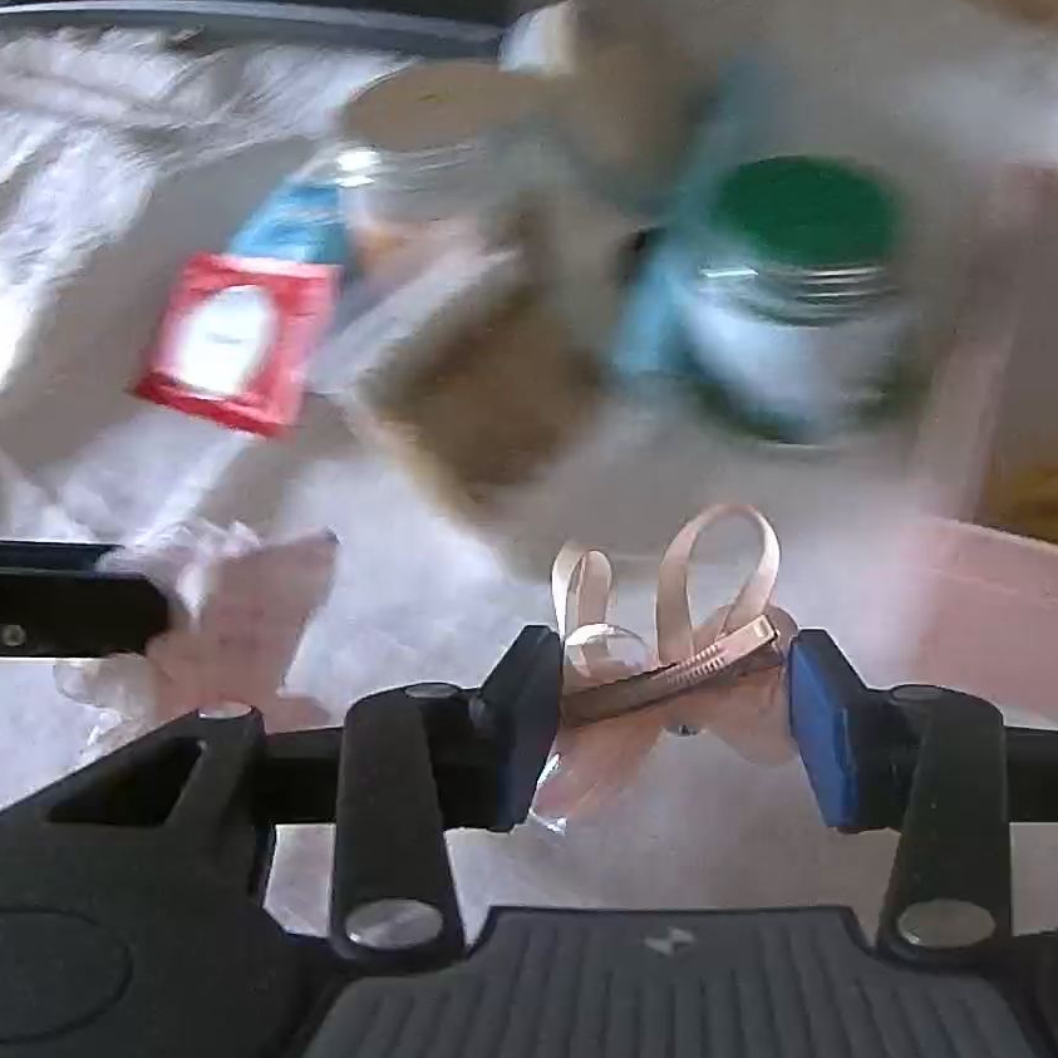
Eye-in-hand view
Q: If the arm is centered on the green-lidded jar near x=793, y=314 and needs to be centered on the red packet near x=242, y=325, does it move left or right in the camera view?
A: Left.
Q: Were the wrist camera rolled upside down about its lens axis, would the red packet near x=242, y=325 show up to the right or left of the green-lidded jar?
A: Right.
